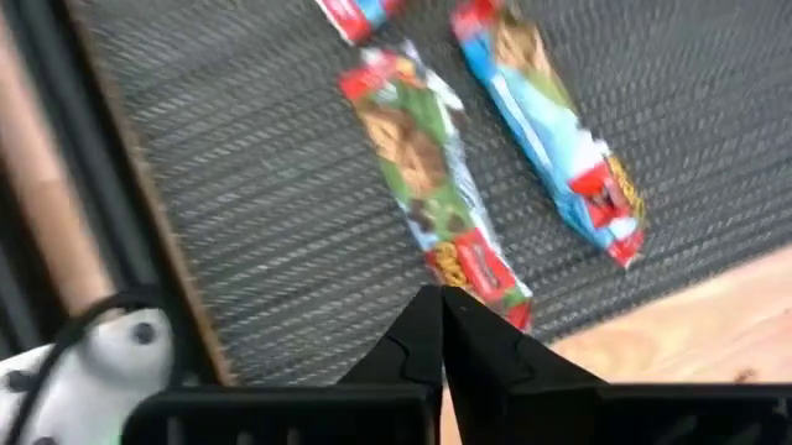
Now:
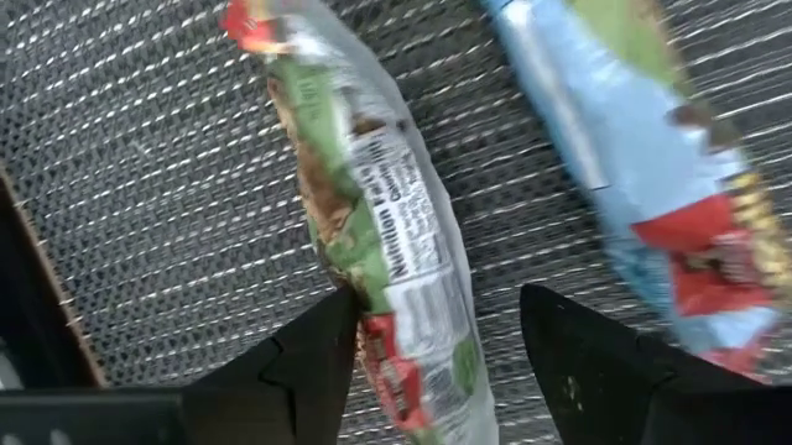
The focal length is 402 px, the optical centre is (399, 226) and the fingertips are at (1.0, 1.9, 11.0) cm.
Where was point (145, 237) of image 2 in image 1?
[264, 226]
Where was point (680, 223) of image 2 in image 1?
[586, 177]
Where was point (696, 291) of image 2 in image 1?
[600, 213]
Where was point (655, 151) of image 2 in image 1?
[571, 143]
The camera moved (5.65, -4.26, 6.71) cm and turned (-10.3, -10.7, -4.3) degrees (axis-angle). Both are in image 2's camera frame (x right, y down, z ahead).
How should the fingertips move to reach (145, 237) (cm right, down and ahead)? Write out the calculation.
Same point in image 1: (264, 226)
Lens distortion: small
Without the rotation = (264, 226) rotated by (10.3, 10.7, 4.3) degrees = (345, 147)
Parallax in x = 345 - 145 = 200 px
Pixels from centre = 345 - 399 = -54 px
Depth = (focal length × move right - pixels from centre × move ahead) / parallax = (402 × 5.65 - (-54) × 6.71) / 200 = (2271.3 - (-362.34)) / 200 = 2633.64 / 200 = 13.2 cm
Right of the camera = (x - centre x) × depth / focal length = (145 - 399) × 13.2 / 402 = -8.3 cm
Down from the camera = (y - centre y) × depth / focal length = (237 - 226) × 13.2 / 402 = 0.4 cm
From the fingertips = (right, down, depth) - fingertips = (-8.3, 0.4, 13.2) - (1.0, 1.9, 11.0) = (-9.3, -1.5, 2.2) cm
Between the fingers? no
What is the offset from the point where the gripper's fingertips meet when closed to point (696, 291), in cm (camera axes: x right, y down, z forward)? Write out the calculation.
Same point in image 1: (600, 213)
Lens distortion: small
Without the rotation = (600, 213) rotated by (10.3, 10.7, 4.3) degrees = (714, 154)
Parallax in y = 154 - 291 = -137 px
Pixels from centre = 154 - 226 = -72 px
Depth = (focal length × move down - pixels from centre × move ahead) / parallax = (402 × (-4.26) - (-72) × 6.71) / (-137) = (-1712.52 - (-483.12)) / (-137) = -1229.4 / (-137) = 9.0 cm
Right of the camera = (x - centre x) × depth / focal length = (696 - 399) × 9.0 / 402 = 6.6 cm
Down from the camera = (y - centre y) × depth / focal length = (291 - 226) × 9.0 / 402 = 1.5 cm
From the fingertips = (right, down, depth) - fingertips = (6.6, 1.5, 9.0) - (1.0, 1.9, 11.0) = (5.6, -0.4, -2.0) cm
Between the fingers? no
